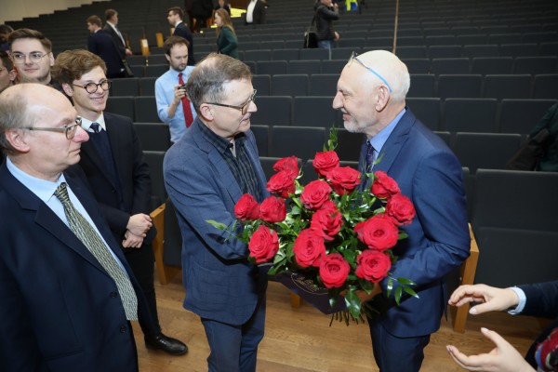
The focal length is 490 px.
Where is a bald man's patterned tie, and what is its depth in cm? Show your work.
Position in the image: (99, 252)
Edge pixels: (58, 187), (137, 318)
Span in the image = √((137 - 58)² + (318 - 187)²) = 153 px
Actual span ≈ 49.4 cm
Depth = focal length · actual span / span in the image = 490 · 49.4 / 153 = 158.2 cm
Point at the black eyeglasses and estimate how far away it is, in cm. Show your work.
Position in the image: (64, 129)
Edge pixels: (21, 128), (80, 125)
Span in the image = √((80 - 21)² + (128 - 125)²) = 59 px
Actual span ≈ 17.5 cm
Depth = focal length · actual span / span in the image = 490 · 17.5 / 59 = 145.3 cm
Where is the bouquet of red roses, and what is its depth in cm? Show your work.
Position in the image: (327, 228)
Edge pixels: (238, 202), (392, 246)
Span in the image = √((392 - 238)² + (246 - 202)²) = 160 px
Actual span ≈ 41.1 cm
Depth = focal length · actual span / span in the image = 490 · 41.1 / 160 = 125.9 cm
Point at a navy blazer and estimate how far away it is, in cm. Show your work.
Position in the image: (428, 225)
Edge pixels: (409, 110), (422, 335)
Span in the image = √((422 - 409)² + (335 - 110)²) = 225 px
Actual span ≈ 65.2 cm
Depth = focal length · actual span / span in the image = 490 · 65.2 / 225 = 142.0 cm
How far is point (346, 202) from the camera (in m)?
1.293
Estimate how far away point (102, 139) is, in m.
1.965
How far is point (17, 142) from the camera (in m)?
1.394
